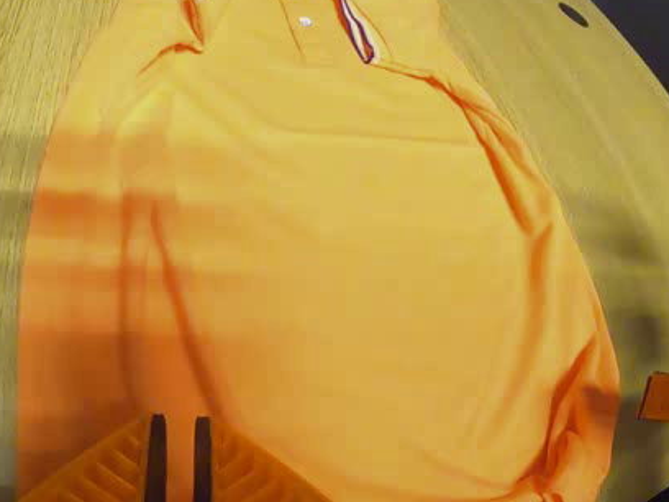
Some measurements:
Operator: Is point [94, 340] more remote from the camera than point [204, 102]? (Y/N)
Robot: N.
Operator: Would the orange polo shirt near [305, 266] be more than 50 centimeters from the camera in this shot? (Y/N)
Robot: N.
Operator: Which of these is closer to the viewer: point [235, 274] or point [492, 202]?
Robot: point [235, 274]
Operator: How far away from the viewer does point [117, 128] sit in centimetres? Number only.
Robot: 25.6
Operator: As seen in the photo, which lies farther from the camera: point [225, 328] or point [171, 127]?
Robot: point [171, 127]
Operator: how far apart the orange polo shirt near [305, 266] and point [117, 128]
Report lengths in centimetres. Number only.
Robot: 13.1
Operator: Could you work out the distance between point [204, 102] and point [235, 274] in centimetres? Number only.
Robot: 12.6
